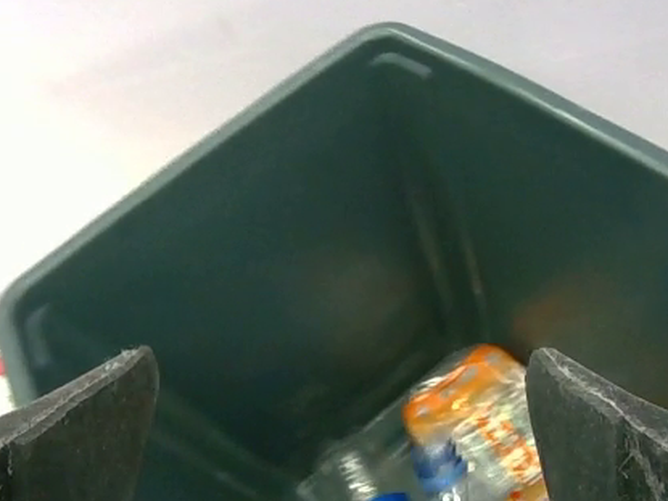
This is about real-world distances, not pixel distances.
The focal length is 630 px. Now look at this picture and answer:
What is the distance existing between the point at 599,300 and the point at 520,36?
203 millimetres

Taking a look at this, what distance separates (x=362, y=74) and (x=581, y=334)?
0.692ft

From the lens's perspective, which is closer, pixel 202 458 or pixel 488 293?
pixel 202 458

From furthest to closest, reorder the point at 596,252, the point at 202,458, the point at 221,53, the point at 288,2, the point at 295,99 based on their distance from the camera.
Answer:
the point at 221,53 > the point at 288,2 > the point at 202,458 > the point at 295,99 > the point at 596,252

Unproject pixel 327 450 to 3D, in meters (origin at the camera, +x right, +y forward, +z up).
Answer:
(-0.005, 0.531, -0.170)

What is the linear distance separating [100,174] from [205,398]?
0.248 m

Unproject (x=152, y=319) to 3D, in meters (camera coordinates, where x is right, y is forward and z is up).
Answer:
(-0.106, 0.371, -0.041)

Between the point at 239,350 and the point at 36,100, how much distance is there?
260 millimetres

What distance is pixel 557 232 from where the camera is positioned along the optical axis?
349mm

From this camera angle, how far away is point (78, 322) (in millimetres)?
340

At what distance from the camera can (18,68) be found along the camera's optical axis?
480 millimetres

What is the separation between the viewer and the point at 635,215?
282 mm

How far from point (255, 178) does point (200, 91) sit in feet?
0.535

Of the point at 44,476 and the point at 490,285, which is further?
the point at 490,285

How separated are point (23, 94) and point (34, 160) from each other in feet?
0.241

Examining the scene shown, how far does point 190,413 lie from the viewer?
1.383ft

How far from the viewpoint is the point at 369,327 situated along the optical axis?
49.4 centimetres

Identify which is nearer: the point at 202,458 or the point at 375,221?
the point at 202,458

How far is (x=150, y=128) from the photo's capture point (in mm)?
525

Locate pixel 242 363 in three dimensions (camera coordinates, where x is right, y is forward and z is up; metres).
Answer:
(-0.063, 0.433, -0.078)

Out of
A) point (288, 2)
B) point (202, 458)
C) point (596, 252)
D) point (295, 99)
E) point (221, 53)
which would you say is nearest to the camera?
point (596, 252)

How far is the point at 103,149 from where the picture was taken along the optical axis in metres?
0.544

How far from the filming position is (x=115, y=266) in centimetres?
34.1
